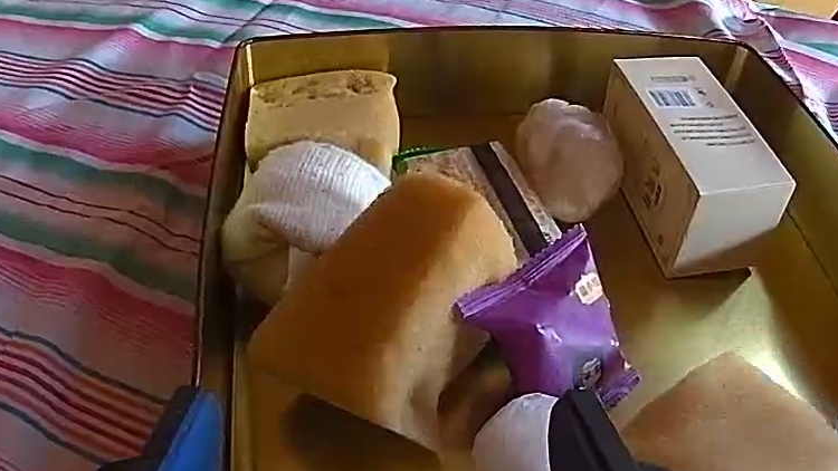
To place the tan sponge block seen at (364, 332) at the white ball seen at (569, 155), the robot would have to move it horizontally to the right in the image.
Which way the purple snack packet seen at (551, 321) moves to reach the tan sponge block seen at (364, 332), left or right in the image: left.
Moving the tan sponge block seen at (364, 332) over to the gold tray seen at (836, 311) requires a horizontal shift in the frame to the right.
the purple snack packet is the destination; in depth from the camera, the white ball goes closer
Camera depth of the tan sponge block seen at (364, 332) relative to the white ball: closer.
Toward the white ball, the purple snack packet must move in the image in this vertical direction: up.
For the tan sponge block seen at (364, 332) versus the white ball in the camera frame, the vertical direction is down.
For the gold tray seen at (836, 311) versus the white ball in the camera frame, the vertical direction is down.
